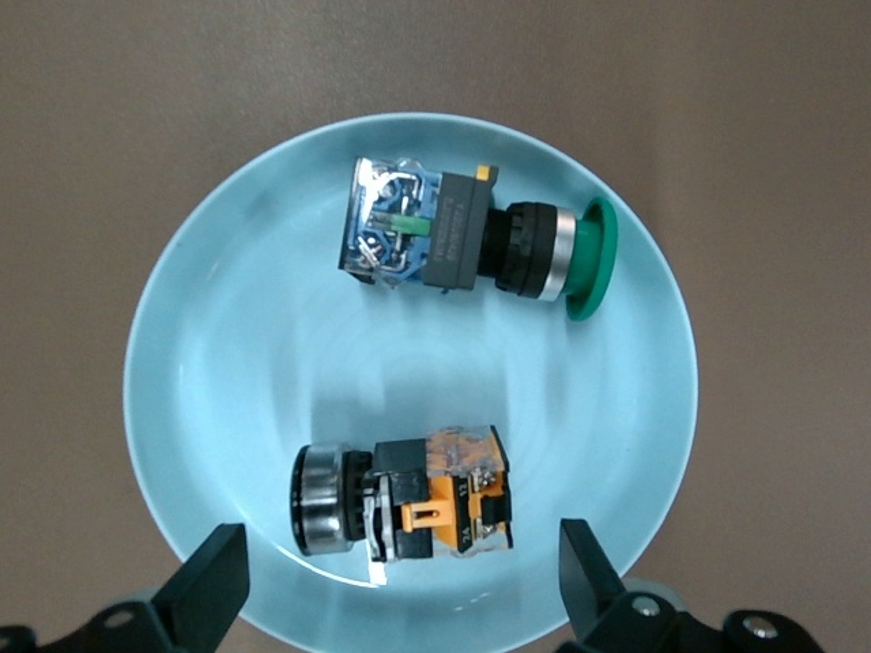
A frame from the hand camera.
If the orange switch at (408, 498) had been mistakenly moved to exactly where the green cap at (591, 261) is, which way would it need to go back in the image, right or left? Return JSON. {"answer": "left"}
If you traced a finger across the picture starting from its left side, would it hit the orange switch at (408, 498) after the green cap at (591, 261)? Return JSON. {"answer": "no"}
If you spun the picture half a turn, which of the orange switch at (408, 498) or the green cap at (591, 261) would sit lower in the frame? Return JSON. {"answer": "the green cap"}
